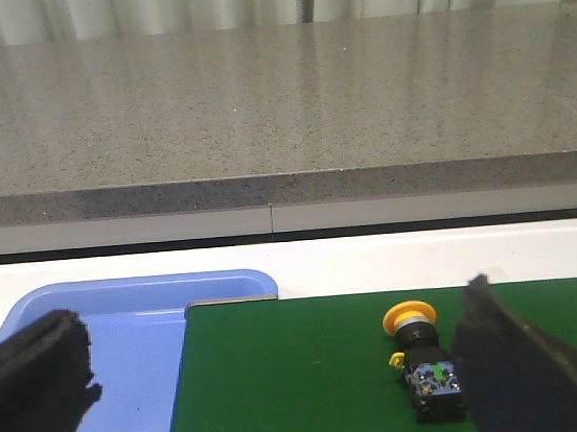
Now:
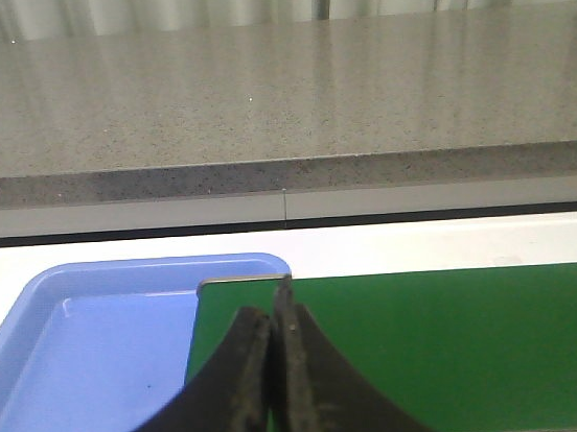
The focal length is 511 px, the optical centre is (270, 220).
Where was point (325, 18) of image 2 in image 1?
[309, 21]
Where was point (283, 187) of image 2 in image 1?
[270, 201]
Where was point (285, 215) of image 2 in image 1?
[273, 228]
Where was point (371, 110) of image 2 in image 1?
[356, 120]
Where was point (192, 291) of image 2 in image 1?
[182, 311]
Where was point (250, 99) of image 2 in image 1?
[235, 110]
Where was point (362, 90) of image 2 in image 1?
[346, 99]
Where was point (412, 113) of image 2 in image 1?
[396, 124]
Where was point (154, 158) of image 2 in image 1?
[139, 174]
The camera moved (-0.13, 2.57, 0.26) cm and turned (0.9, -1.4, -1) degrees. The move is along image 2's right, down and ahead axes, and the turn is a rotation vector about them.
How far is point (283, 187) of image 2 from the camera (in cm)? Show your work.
In image 1: (270, 201)
Lens distortion: small
With the camera's turn undone = (270, 201) rotated by (-0.9, 1.4, 1) degrees = (283, 209)
Shift in y = 209 − 187 = 22 px
Pixels from centre = 209 − 220 = -11 px
Depth = (focal length × move down − pixels from centre × move ahead) / shift = (511 × 2.57 − (-11) × 0.26) / 22 = (1313.27 − (-2.86)) / 22 = 1316.13 / 22 = 59.8 cm
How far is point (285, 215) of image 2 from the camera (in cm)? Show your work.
In image 1: (273, 228)
Lens distortion: small
With the camera's turn undone = (273, 228) rotated by (-0.9, 1.4, 1) degrees = (285, 236)
Shift in y = 236 − 215 = 21 px
Pixels from centre = 236 − 220 = 16 px
Depth = (focal length × move down − pixels from centre × move ahead) / shift = (511 × 2.57 − 16 × 0.26) / 21 = (1313.27 − 4.16) / 21 = 1309.11 / 21 = 62.3 cm
